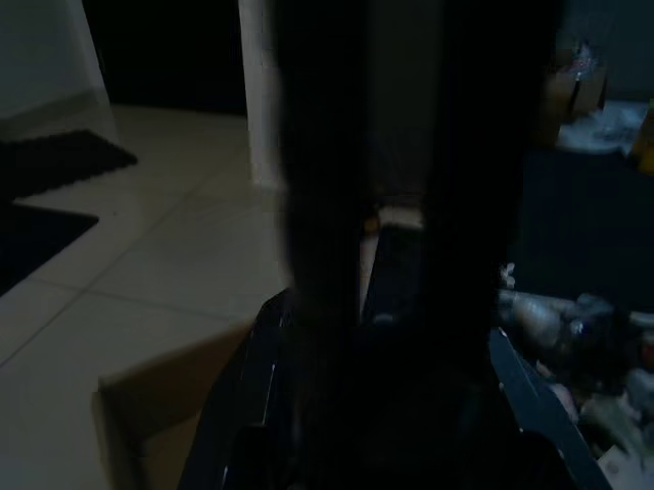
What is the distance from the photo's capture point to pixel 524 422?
65 millimetres

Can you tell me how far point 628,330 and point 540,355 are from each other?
10.09 inches

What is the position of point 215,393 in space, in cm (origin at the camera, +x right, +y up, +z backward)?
(-2.1, -2.6, -7.4)

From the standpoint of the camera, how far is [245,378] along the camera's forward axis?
0.071 meters

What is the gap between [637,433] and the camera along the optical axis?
79.6 cm

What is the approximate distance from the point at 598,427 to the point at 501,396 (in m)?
0.938

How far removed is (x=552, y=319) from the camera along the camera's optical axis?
100.2cm

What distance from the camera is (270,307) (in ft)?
0.300

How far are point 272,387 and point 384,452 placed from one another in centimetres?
2.1

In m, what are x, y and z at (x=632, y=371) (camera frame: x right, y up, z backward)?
(0.655, -0.272, -0.892)

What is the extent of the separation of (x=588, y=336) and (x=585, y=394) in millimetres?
152

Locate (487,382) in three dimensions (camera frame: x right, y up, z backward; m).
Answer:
(0.027, -0.024, -0.071)

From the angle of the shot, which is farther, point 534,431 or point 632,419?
point 632,419

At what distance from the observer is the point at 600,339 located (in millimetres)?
928

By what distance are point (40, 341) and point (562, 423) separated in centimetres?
116.0

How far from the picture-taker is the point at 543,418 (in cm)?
6.5

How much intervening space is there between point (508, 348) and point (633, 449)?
0.942 m

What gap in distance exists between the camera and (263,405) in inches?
2.56

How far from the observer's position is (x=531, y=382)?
0.233 feet
